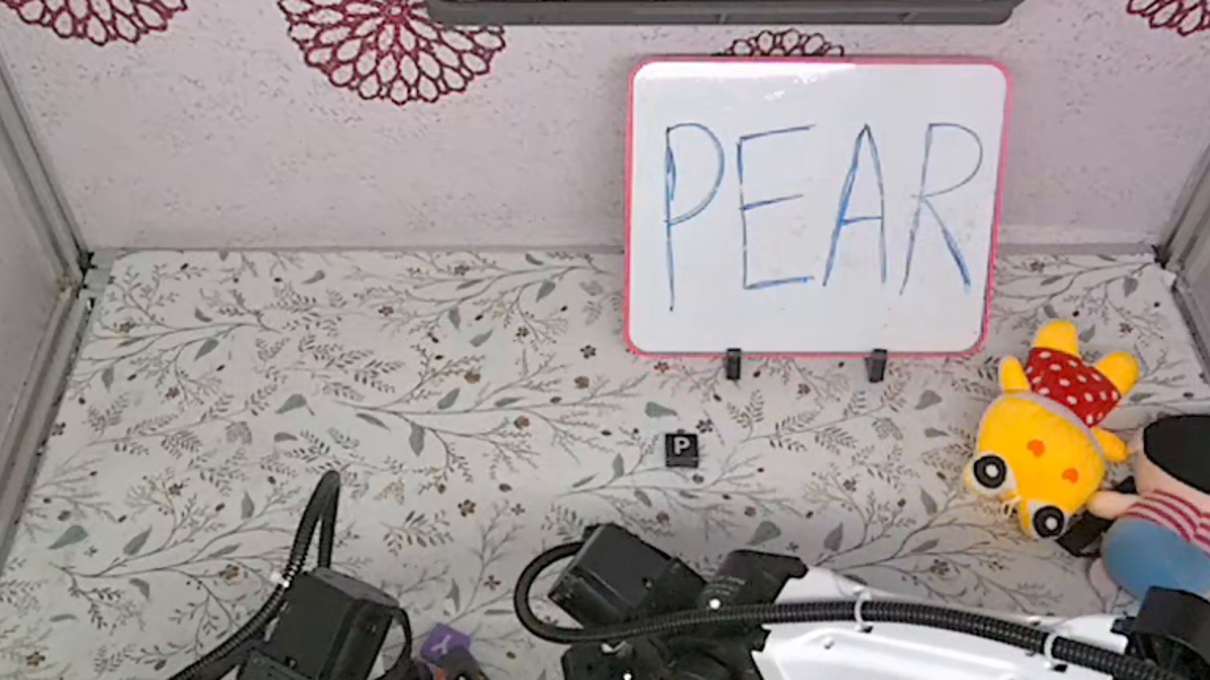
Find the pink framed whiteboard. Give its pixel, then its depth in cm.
(789, 194), 108.3 cm
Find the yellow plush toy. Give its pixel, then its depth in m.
(1048, 444), 0.997 m
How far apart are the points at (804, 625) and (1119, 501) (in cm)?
52.5
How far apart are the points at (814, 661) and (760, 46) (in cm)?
68.9
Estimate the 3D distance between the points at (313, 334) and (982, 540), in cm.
66.1
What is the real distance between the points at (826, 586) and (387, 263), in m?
0.741
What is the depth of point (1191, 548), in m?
0.935
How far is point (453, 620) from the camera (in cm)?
96.9
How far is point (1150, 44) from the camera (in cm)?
109.9
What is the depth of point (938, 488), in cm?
105.9
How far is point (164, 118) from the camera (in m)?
1.146
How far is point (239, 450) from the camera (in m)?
1.083
